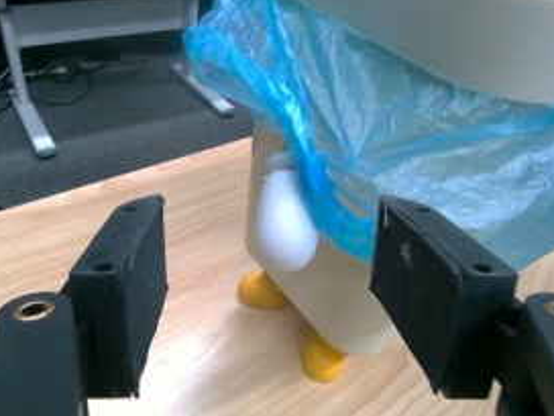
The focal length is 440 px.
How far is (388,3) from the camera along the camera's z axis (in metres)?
0.169

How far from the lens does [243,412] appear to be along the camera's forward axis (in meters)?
0.330

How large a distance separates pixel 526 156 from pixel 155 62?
7.235ft

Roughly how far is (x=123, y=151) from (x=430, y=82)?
1.530m

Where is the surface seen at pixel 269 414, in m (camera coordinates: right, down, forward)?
(-0.006, 0.155, 0.332)

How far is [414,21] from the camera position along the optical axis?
0.164 metres

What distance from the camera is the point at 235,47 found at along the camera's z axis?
0.605ft

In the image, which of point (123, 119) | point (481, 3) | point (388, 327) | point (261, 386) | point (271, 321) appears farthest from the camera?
point (123, 119)

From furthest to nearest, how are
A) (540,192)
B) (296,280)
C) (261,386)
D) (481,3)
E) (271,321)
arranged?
(271,321) → (261,386) → (296,280) → (540,192) → (481,3)

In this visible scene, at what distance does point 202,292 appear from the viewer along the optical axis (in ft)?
1.322

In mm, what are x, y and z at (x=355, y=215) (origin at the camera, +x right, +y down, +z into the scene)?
(32, 3, 192)

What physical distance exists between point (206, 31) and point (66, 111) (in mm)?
1760

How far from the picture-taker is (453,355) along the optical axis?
80mm

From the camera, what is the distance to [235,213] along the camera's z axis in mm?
490

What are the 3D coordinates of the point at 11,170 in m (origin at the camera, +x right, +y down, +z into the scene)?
(-0.891, -0.126, 1.387)

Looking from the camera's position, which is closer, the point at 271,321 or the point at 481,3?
the point at 481,3

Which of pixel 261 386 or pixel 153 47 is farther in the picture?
pixel 153 47

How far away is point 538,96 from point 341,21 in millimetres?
79

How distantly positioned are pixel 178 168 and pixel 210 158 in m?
0.047

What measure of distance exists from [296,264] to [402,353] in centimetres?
24.4

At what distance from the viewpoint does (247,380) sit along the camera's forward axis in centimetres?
34.9

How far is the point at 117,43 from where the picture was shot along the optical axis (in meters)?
2.078

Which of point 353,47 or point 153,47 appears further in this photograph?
point 153,47
